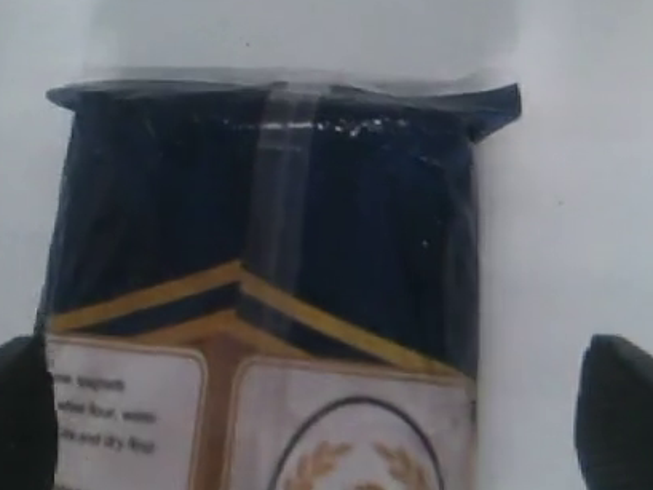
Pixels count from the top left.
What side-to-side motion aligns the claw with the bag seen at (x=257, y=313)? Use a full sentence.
The TCP must translate sideways to align with the bag seen at (x=257, y=313), by 11 millimetres to the left.
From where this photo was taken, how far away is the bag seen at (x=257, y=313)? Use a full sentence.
In camera coordinates, the bag seen at (x=257, y=313) has a depth of 141 millimetres.
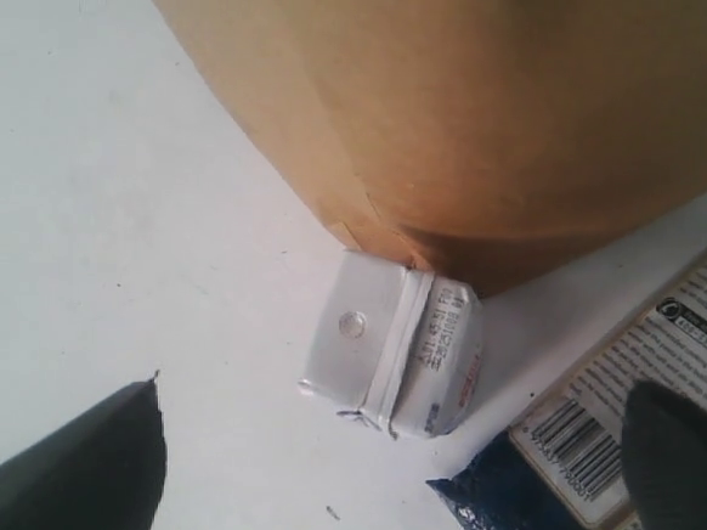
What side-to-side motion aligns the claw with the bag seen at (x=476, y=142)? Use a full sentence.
The TCP must translate sideways to align with the bag seen at (x=476, y=142), by 16 millimetres to the right.
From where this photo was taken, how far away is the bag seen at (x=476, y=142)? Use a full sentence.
In camera coordinates, the bag seen at (x=476, y=142) has a depth of 119 millimetres.
